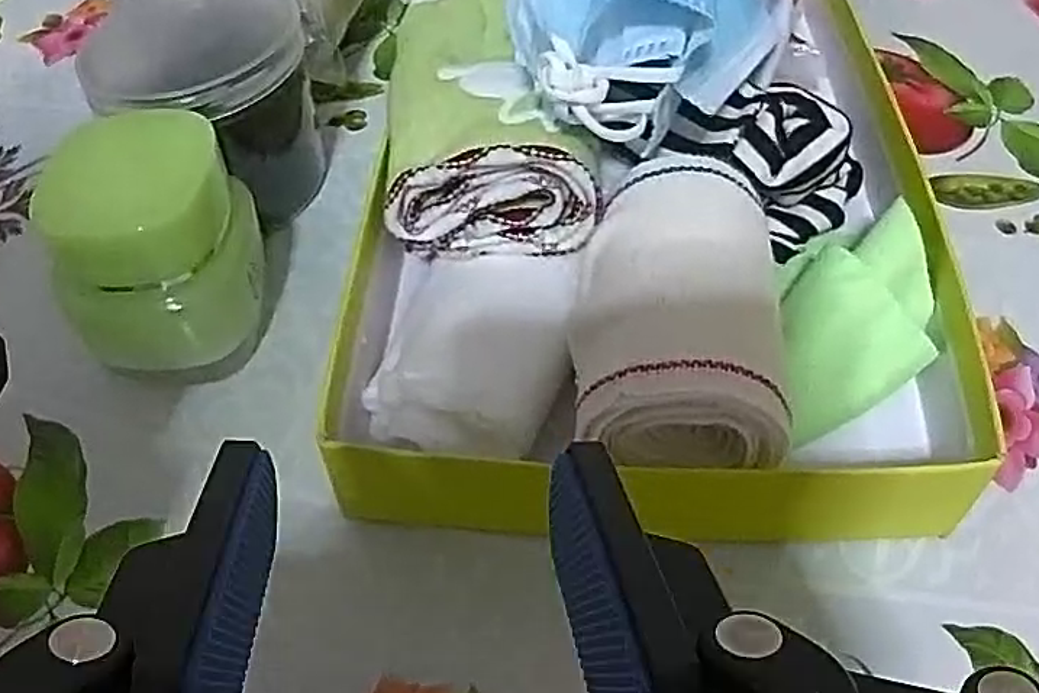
Can you estimate how far the white cloth at 680,300 is from the green-rimmed box at 913,498? Reply in plain English. Straight-line distance, the green-rimmed box at 913,498 to the white cloth at 680,300: 70 millimeters.
Is the white cloth at 680,300's width under 60 millimeters? Write 1 for yes and 0 for no. 1
Depth estimate for the green-rimmed box at 913,498, please. Use a full sentence. The green-rimmed box at 913,498 has a depth from the camera of 166 millimeters.
